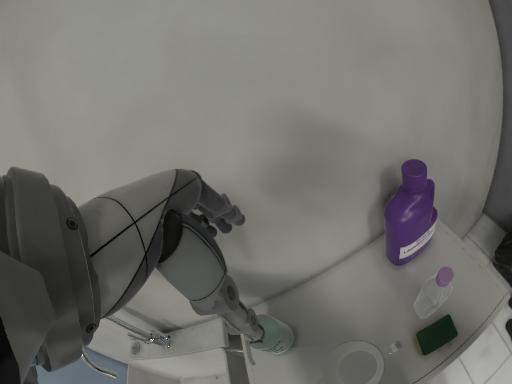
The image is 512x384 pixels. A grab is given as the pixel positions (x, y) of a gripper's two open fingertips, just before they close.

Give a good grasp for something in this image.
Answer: [[429, 321], [439, 351]]

